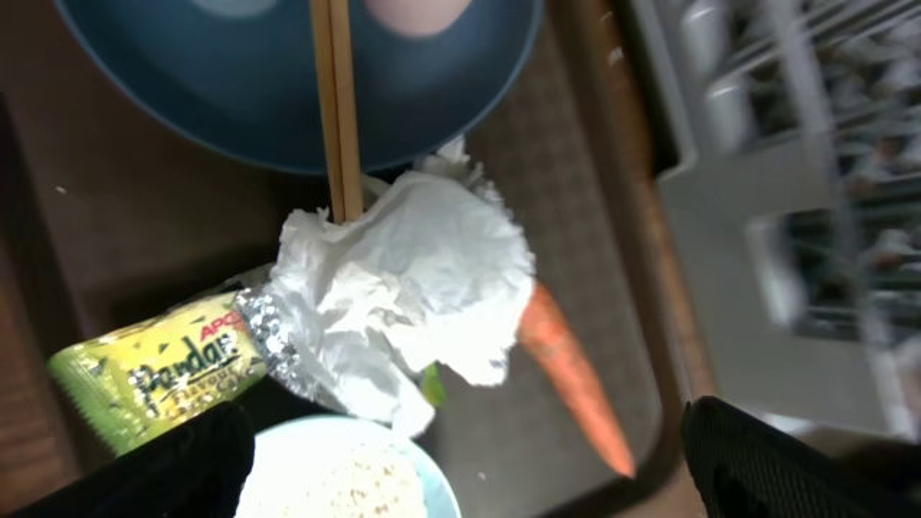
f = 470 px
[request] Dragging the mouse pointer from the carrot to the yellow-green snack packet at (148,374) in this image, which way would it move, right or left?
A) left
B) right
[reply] A
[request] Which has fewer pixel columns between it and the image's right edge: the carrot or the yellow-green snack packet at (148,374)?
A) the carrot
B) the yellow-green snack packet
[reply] A
